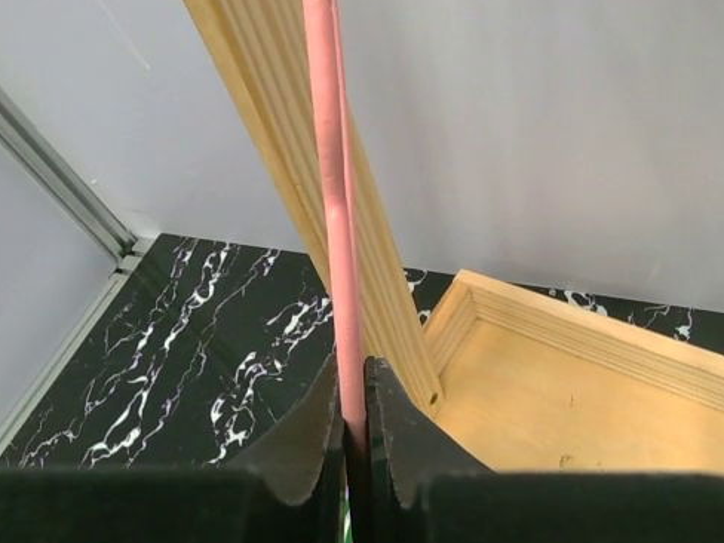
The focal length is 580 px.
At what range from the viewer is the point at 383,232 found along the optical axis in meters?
0.323

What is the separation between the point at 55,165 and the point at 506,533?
2.434 ft

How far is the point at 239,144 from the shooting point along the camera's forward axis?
20.76 inches

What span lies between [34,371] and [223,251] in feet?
0.894

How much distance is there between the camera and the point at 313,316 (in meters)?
0.576

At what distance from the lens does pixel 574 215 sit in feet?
1.445

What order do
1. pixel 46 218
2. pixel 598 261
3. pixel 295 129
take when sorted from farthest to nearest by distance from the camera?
1. pixel 46 218
2. pixel 598 261
3. pixel 295 129

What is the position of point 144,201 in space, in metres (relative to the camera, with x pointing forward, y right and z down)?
(0.684, -0.254, -0.082)

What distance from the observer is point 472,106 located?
0.397 metres

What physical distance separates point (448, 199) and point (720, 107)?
20.6 centimetres

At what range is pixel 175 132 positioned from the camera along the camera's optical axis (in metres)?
0.550

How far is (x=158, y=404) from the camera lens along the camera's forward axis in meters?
0.563

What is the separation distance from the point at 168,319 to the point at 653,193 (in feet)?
1.604

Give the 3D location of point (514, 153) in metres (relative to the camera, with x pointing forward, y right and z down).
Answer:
(0.416, 0.109, -0.084)

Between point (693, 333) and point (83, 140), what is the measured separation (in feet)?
2.020

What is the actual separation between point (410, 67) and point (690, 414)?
31.6cm

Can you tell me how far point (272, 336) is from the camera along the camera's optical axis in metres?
0.576

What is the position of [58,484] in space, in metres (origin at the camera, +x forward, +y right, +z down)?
(0.034, -0.018, 0.013)

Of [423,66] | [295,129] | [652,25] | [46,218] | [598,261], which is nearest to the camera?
[295,129]

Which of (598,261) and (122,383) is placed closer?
(598,261)

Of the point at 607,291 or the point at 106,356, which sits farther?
the point at 106,356

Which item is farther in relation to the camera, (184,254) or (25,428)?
(184,254)

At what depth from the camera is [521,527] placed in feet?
0.104
